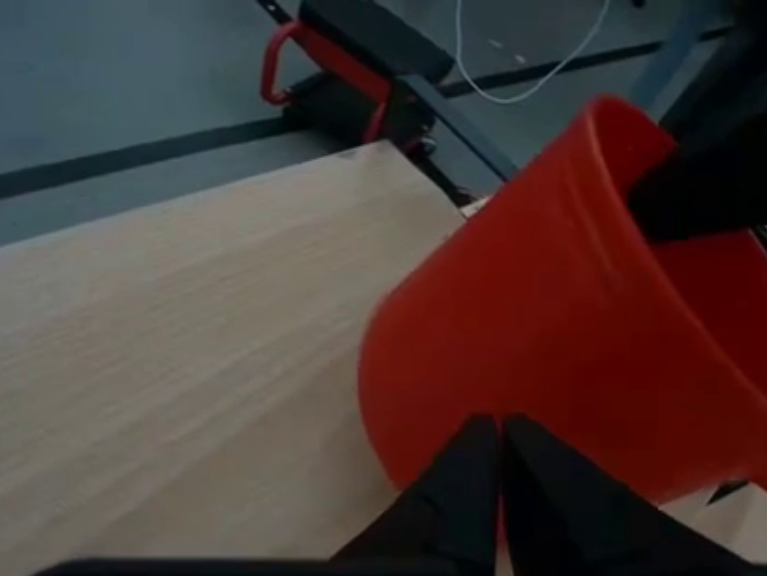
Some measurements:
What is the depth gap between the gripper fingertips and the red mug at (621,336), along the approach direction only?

8 millimetres.

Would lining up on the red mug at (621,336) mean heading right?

Yep.

